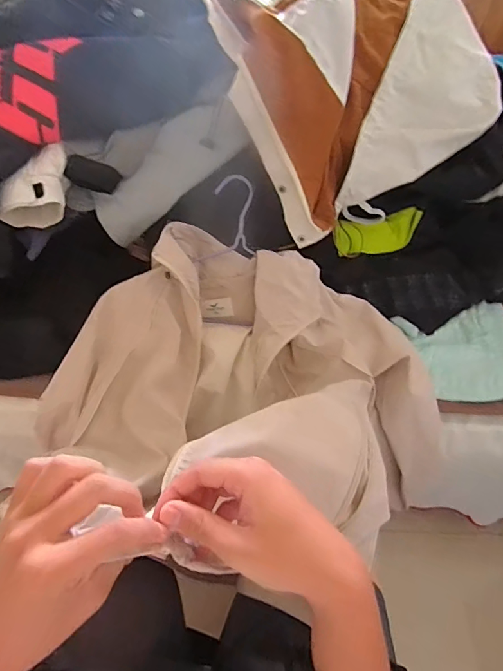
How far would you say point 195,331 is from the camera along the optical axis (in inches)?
26.31

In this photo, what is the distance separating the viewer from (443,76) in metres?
0.64

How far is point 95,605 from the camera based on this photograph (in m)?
0.29

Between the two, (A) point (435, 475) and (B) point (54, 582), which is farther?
(A) point (435, 475)

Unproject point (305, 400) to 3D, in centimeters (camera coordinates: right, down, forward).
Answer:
(6.0, 7.3, 47.2)

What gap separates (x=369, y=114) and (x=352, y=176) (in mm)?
89

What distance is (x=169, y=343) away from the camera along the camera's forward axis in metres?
0.66

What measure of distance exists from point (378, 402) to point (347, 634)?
1.395ft

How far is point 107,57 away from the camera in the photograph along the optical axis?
63.8 centimetres

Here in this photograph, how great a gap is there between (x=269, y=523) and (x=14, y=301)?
62.4 cm

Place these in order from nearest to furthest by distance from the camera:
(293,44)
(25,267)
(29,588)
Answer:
(29,588)
(293,44)
(25,267)

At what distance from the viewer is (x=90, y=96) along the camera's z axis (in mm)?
646

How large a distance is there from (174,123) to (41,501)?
602 millimetres

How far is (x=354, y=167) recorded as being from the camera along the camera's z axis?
25.31 inches

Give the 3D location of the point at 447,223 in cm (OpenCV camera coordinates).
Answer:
(37.1, -21.2, 80.0)

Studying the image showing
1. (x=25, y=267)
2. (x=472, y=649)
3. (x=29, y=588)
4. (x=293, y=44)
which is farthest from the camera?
(x=472, y=649)

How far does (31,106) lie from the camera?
0.63 m

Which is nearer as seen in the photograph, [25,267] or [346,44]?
[346,44]

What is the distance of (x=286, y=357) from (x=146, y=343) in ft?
0.75

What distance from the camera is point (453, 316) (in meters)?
0.82

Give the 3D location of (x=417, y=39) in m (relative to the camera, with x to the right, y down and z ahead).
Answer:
(0.251, -0.446, 0.637)

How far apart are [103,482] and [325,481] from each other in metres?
0.26
